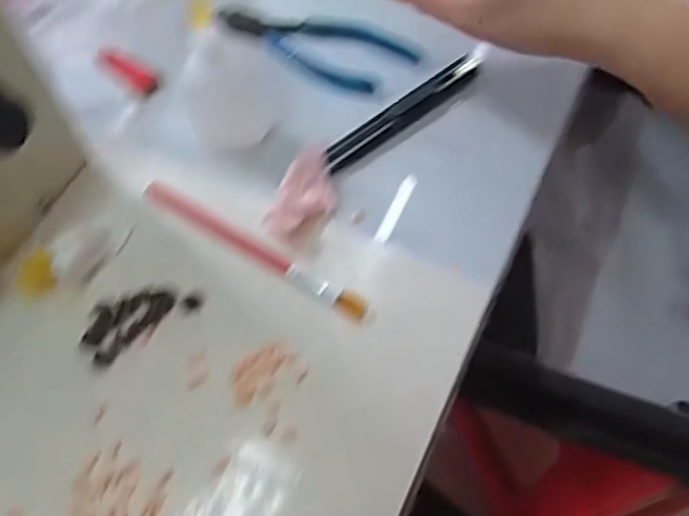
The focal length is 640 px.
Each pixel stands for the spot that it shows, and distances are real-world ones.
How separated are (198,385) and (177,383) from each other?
1.0 centimetres

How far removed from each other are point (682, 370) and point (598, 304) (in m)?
0.096

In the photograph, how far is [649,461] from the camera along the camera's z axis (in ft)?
1.793

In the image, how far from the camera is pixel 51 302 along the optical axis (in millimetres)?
328

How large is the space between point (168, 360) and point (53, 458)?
0.067 meters

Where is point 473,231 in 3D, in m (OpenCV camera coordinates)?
(0.070, -0.014, 0.344)

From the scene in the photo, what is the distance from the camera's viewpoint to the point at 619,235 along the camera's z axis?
652mm

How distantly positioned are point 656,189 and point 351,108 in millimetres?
411

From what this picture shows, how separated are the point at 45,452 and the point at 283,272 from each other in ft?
0.464

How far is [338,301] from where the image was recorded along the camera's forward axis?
12.80 inches

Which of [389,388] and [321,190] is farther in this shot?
[321,190]

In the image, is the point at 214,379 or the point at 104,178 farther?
the point at 104,178

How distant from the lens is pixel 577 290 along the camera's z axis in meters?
0.642

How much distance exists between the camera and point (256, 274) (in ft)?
1.104

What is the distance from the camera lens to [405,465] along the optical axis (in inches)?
11.45

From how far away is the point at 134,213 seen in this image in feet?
1.174

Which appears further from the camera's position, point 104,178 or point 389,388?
point 104,178

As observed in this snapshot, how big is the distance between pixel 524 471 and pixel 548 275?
0.300 m

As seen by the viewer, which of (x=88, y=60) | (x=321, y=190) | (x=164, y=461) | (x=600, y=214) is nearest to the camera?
(x=164, y=461)

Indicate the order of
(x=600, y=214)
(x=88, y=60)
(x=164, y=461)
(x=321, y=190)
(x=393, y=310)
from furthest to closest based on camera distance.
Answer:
(x=600, y=214), (x=88, y=60), (x=321, y=190), (x=393, y=310), (x=164, y=461)

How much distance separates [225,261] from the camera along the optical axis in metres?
0.341

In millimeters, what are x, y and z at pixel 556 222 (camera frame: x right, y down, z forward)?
(219, -37, 657)

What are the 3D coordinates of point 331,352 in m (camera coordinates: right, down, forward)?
(-0.007, 0.047, 0.316)
